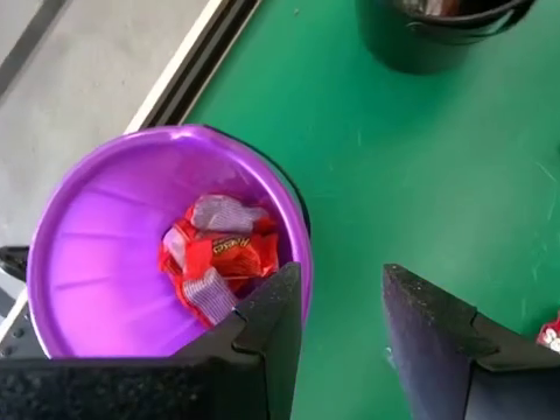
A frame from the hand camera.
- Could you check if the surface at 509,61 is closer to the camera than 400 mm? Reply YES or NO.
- YES
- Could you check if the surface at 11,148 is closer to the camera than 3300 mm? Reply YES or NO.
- YES
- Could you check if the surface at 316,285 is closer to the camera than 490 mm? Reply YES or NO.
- YES
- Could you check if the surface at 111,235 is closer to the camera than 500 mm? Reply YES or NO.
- YES
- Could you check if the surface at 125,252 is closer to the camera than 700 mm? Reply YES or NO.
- YES
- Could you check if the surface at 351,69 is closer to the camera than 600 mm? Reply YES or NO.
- YES
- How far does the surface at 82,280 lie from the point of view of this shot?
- 257 mm
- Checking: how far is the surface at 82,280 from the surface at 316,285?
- 180 mm
